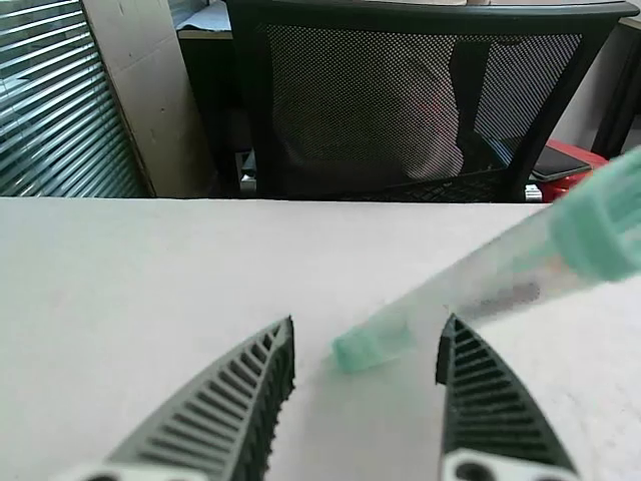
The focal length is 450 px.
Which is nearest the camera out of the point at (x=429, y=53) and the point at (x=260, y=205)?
the point at (x=260, y=205)
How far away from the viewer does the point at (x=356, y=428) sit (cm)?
roughly 26.1cm
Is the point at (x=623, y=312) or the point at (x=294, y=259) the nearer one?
the point at (x=623, y=312)
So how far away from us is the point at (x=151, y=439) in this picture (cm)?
roughly 8.4cm
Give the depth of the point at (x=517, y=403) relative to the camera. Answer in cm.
roughly 9.1cm
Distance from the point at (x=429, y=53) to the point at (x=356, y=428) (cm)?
roughly 48.7cm
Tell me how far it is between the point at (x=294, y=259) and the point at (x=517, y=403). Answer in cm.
roughly 31.2cm
